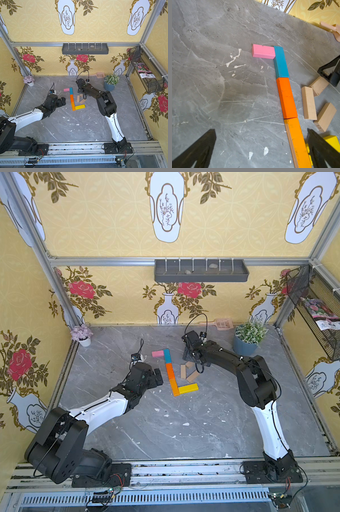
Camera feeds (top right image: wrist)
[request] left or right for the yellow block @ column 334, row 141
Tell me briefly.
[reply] right
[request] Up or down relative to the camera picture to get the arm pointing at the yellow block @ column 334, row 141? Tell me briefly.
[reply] Down in the wrist-cam view.
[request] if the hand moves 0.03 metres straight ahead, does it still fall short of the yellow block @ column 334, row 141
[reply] yes
